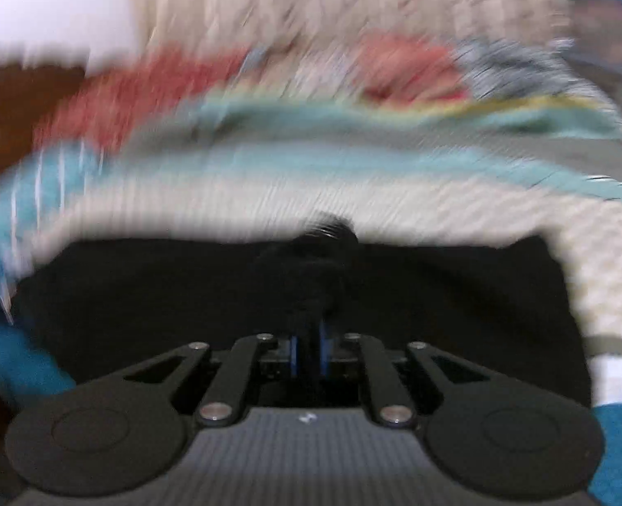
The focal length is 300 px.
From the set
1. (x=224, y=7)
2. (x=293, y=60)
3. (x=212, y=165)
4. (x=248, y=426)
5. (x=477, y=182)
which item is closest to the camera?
(x=248, y=426)

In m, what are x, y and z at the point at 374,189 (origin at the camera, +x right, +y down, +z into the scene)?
(0.089, -0.090, 0.423)

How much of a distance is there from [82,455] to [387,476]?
54 millimetres

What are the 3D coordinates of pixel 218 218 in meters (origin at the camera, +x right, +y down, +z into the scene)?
(-0.129, -0.048, 0.416)

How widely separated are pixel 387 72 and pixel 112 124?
0.829 metres

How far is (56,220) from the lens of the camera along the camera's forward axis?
57.7cm

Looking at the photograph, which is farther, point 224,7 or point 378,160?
point 224,7

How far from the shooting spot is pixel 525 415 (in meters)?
0.047

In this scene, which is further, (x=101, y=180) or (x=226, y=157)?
(x=101, y=180)

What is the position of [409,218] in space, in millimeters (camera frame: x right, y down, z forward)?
(116, -40, 348)

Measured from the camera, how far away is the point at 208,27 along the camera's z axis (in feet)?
3.619

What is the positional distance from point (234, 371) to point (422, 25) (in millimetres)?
1378

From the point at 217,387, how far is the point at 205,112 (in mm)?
827

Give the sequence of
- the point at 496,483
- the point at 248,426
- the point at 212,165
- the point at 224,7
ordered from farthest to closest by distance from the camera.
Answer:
the point at 224,7 > the point at 212,165 > the point at 248,426 > the point at 496,483

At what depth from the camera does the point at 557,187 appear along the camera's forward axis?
345mm

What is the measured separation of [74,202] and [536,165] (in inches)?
40.83

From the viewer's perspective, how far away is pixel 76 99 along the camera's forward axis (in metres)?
0.828

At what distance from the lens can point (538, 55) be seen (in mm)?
548

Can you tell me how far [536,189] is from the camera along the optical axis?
351 millimetres

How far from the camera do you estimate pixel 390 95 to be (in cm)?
58.8

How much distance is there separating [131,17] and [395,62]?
4.538 feet

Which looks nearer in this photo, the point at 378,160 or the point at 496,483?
the point at 496,483

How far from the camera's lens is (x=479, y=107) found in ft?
1.680
